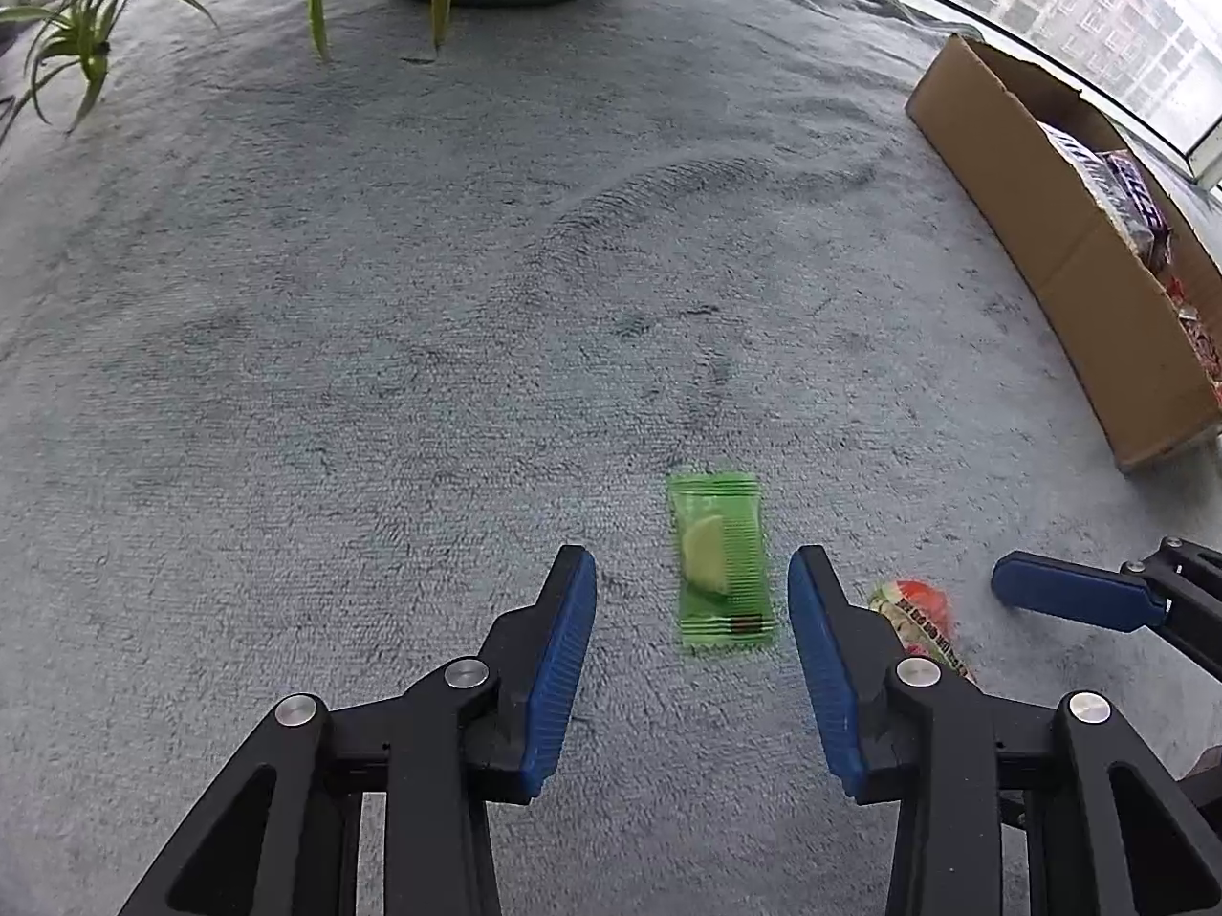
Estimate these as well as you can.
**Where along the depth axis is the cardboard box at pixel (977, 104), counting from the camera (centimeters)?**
25.6 cm

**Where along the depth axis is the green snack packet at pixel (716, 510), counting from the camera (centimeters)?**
15.1 cm

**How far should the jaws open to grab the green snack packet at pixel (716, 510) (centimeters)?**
2.2 cm

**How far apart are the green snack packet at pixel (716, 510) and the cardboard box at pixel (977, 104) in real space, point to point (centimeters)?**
25.9 cm

